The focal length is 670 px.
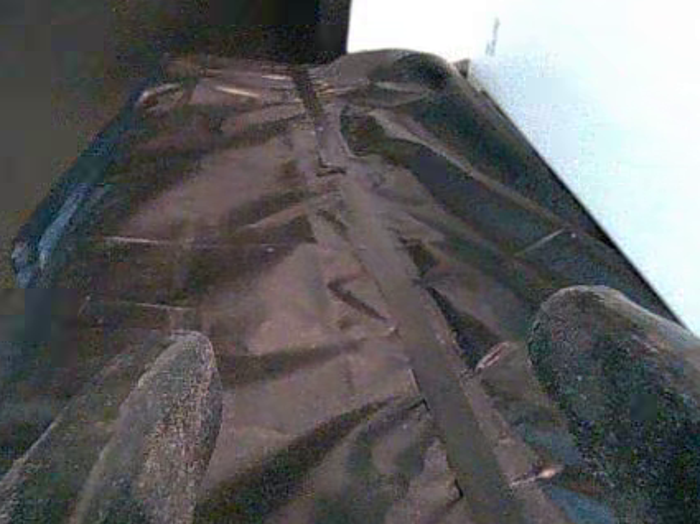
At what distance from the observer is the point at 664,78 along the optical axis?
0.32 metres

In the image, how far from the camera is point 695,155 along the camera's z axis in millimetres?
298

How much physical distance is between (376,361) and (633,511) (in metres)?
0.15

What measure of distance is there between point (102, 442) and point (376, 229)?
25.5 cm

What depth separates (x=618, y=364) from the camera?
82mm

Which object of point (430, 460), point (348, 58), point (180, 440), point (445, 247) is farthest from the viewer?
point (348, 58)

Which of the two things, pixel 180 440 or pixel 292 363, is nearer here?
pixel 180 440

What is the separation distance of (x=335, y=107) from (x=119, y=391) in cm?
41.8

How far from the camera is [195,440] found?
3.49 inches

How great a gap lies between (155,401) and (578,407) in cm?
5.7

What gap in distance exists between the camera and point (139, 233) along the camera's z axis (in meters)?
0.29

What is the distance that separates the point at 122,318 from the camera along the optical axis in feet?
0.79

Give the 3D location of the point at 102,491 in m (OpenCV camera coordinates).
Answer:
(-0.024, 0.022, 0.063)

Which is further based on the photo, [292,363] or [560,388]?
[292,363]

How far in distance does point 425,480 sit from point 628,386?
0.384 ft

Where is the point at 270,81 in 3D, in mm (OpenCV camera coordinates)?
(-60, -138, 504)

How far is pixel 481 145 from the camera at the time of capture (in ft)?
1.38

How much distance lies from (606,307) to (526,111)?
0.38 m

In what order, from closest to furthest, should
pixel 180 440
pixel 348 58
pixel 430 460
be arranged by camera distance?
pixel 180 440 → pixel 430 460 → pixel 348 58

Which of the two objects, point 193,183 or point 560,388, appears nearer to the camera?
point 560,388

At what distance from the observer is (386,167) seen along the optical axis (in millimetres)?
390

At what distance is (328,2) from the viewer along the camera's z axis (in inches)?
27.65

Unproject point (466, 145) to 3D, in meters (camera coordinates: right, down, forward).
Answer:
(0.074, -0.073, 0.422)
